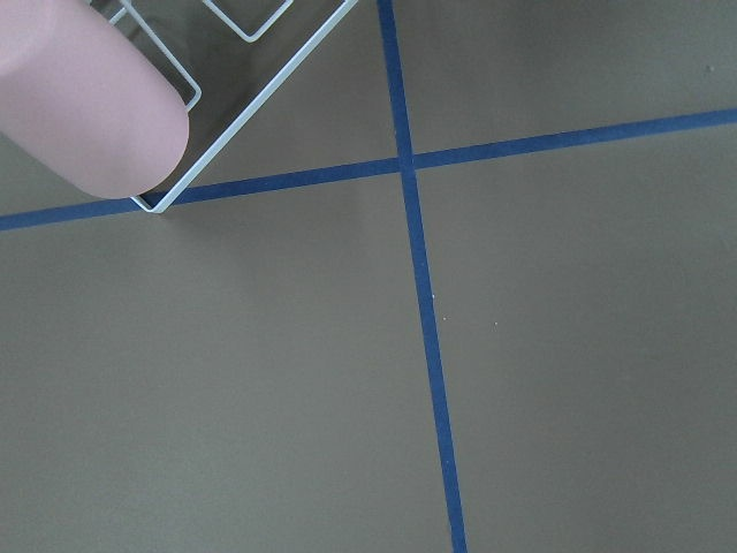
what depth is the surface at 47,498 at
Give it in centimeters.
37.3 centimeters.
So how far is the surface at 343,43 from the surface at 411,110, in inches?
About 2.4 inches.
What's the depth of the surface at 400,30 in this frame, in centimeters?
Depth: 35.0 centimeters.
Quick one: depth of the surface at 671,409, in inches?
Roughly 14.2 inches from the viewpoint.
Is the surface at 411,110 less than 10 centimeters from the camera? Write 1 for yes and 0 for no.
0
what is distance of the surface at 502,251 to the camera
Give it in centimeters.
The surface at 502,251 sits about 35.7 centimeters away.
